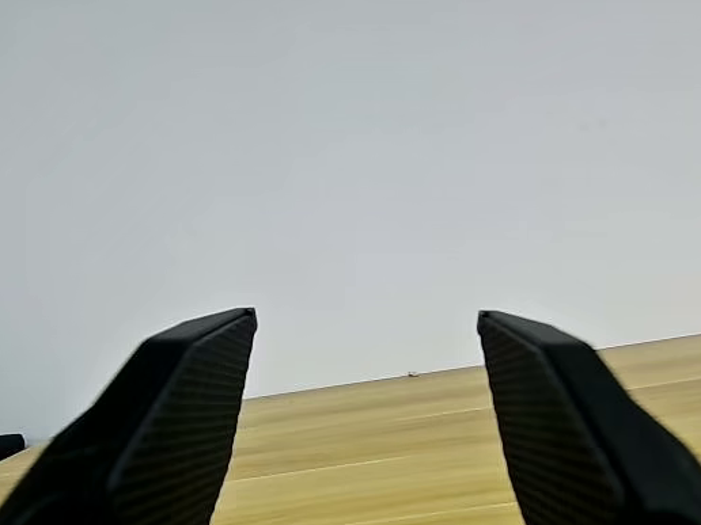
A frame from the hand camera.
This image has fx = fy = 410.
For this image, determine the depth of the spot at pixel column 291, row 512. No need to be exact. About 39 centimeters from the camera.
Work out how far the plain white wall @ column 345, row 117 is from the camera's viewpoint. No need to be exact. It's roughly 75 centimeters from the lens.
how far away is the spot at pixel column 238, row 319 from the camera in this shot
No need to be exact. It's roughly 9 centimeters from the lens.
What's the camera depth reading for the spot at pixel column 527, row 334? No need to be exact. The depth is 8 centimeters.
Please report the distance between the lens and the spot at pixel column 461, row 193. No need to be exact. 76 centimeters from the camera.
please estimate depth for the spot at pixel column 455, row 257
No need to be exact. About 77 centimeters from the camera.
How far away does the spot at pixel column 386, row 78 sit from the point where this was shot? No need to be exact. Close to 74 centimeters.
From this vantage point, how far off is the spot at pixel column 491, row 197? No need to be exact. It's 76 centimeters away.
